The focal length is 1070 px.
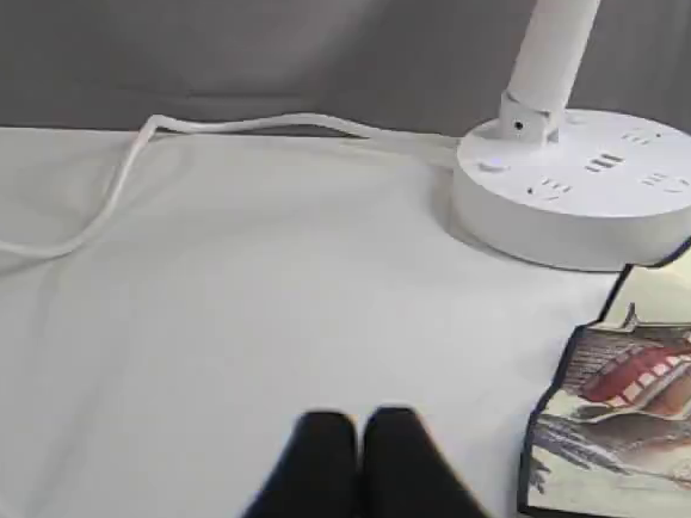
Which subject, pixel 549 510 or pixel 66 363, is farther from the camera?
pixel 66 363

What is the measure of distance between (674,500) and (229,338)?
8.33 inches

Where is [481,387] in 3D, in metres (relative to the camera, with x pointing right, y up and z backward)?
(0.059, -0.056, -0.468)

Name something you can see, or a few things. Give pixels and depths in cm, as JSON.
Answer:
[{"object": "table", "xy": [263, 315], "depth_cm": 51.9}]

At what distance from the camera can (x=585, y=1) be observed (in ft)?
1.82

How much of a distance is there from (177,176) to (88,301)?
14.7 cm

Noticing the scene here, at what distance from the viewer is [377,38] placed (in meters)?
1.42

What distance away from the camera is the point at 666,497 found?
1.288 ft

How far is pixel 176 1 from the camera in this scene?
1.44 meters

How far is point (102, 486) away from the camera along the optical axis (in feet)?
1.37

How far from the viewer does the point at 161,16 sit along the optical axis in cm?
145.1

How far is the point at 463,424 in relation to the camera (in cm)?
44.6

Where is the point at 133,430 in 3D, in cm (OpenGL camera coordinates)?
(-8.7, -7.0, -44.5)

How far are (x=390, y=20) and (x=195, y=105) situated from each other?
0.30 meters

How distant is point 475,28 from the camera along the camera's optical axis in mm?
1381

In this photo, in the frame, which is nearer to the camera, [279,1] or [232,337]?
[232,337]

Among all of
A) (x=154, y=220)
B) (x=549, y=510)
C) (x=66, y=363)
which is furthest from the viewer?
(x=154, y=220)

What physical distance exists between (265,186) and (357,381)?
0.21 meters
